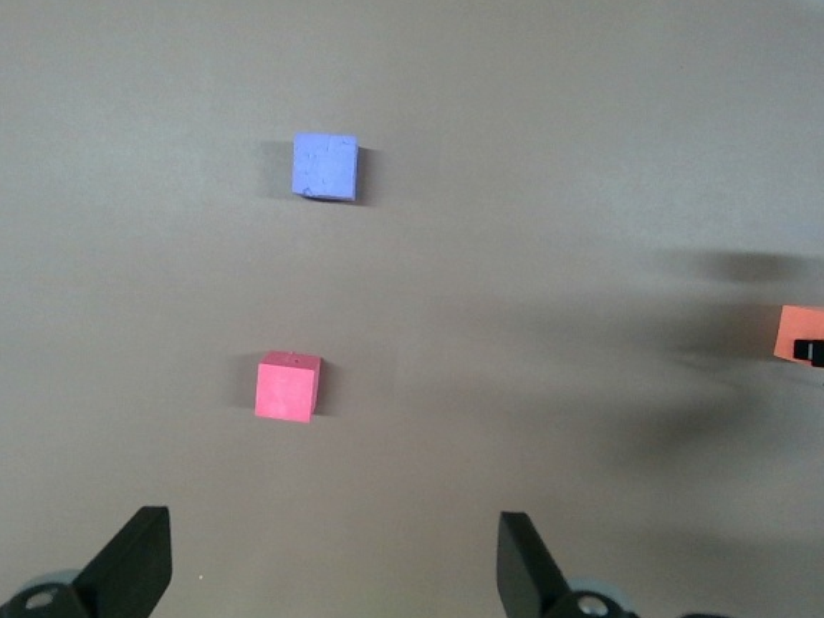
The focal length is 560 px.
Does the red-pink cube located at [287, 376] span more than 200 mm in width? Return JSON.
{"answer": false}
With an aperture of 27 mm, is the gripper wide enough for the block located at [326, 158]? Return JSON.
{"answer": false}
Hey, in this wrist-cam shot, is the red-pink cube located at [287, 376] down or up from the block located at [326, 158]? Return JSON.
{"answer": "down"}
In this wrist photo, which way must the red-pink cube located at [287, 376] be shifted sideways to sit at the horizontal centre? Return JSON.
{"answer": "right"}
